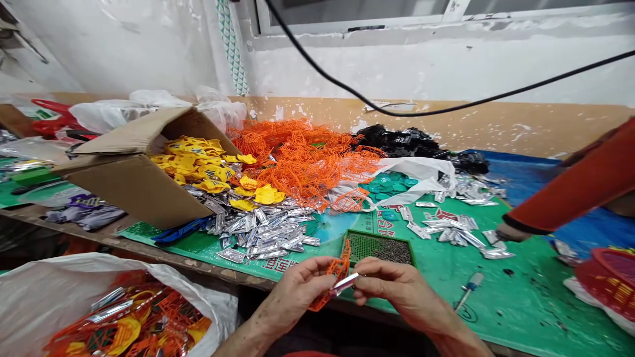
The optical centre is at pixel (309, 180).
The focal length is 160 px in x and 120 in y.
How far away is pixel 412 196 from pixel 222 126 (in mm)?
738

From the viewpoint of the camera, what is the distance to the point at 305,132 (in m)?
0.745

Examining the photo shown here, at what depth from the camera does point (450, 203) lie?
49.3 centimetres

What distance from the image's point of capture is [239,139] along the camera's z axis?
2.228ft

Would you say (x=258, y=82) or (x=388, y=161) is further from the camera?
(x=258, y=82)

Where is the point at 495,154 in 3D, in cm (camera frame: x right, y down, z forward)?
(96.1, -18.1, 81.3)

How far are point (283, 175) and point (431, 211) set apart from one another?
472mm

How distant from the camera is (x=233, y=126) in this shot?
668 millimetres

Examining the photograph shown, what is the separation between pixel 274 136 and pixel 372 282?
28.30 inches

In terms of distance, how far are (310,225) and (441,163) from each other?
0.458 meters

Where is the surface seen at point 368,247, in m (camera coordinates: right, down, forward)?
(0.126, 0.194, 0.342)

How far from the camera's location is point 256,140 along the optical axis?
2.043 ft

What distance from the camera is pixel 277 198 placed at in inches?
17.36

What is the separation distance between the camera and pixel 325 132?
2.569ft

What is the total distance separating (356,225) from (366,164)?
0.303 meters

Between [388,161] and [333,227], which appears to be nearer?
[333,227]

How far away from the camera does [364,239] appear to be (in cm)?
36.1

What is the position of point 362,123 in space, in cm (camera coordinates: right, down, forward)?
(27.7, -40.6, 83.2)

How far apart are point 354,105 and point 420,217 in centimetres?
72.6

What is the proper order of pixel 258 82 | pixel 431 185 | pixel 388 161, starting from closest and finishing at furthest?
pixel 431 185 < pixel 388 161 < pixel 258 82

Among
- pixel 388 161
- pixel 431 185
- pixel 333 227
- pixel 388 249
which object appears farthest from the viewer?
pixel 388 161

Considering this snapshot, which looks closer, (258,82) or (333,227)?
(333,227)

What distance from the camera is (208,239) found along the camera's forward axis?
0.373 m
